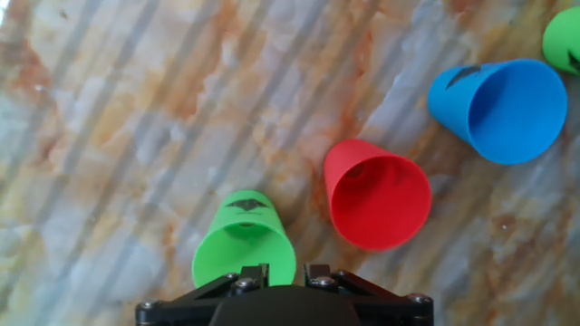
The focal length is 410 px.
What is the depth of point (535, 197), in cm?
41.4
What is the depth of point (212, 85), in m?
0.35
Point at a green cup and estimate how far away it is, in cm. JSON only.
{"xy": [246, 241], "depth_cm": 38.3}
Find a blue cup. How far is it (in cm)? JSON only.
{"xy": [498, 102], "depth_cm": 35.8}
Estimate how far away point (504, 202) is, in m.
0.41
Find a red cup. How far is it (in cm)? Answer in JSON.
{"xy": [377, 184], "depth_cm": 37.6}
